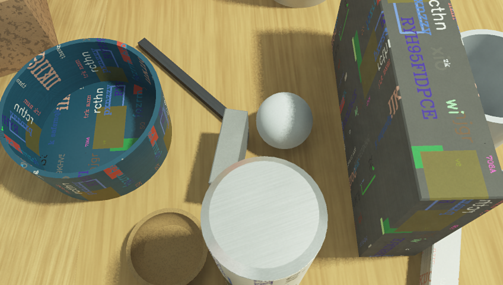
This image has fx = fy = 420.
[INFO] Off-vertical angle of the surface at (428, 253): 0 degrees
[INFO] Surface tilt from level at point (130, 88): 0 degrees
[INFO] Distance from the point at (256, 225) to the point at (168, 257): 5.7 inches
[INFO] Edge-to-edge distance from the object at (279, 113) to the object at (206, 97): 0.9 inches
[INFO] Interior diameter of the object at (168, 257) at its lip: 2.0 inches
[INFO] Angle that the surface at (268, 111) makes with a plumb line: 55 degrees
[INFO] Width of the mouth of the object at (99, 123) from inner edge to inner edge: 4.1 inches
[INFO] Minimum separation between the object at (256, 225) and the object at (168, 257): 0.4 inches
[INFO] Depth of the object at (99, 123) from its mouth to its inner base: 1.9 inches
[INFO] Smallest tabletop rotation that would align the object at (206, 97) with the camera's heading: 43 degrees
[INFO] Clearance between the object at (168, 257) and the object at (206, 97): 3.2 inches
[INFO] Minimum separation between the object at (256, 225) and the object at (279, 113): 2.3 inches
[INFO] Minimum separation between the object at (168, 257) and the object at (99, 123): 1.1 inches
